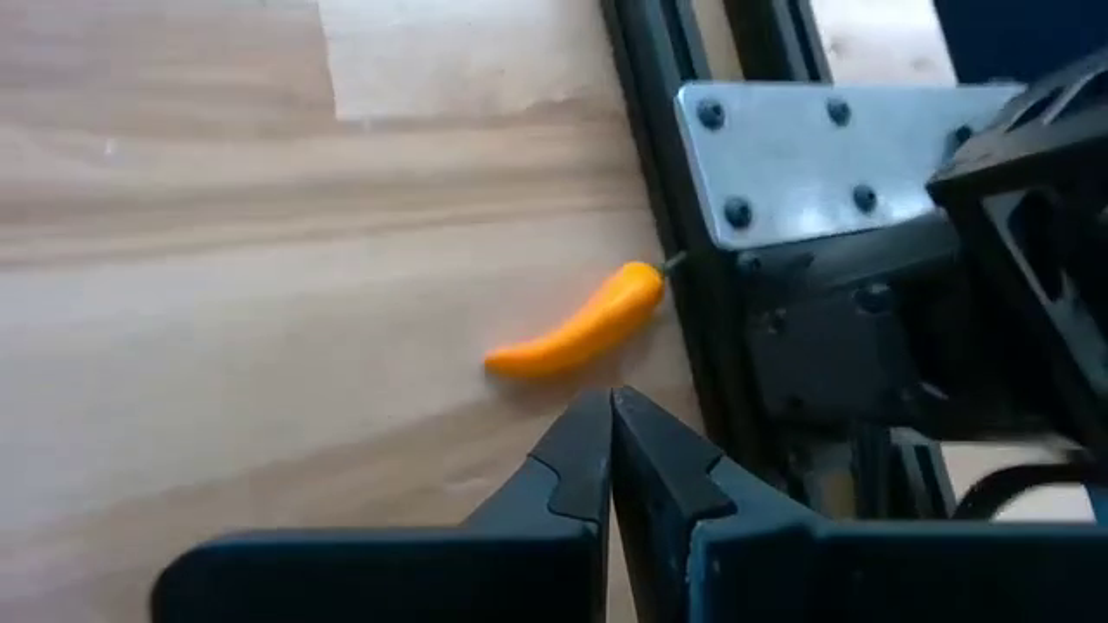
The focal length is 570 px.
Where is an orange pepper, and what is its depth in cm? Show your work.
Location: (577, 326)
Edges: (508, 380), (666, 277)
Apparent size = sqrt((666 - 508)^2 + (380 - 277)^2) = 189 px
True size ≈ 5.6 cm
Depth = focal length * true size / apparent size = 570 * 5.6 / 189 = 16.9 cm
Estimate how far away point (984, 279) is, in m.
0.10
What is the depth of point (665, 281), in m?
0.18
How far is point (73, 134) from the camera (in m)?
0.13
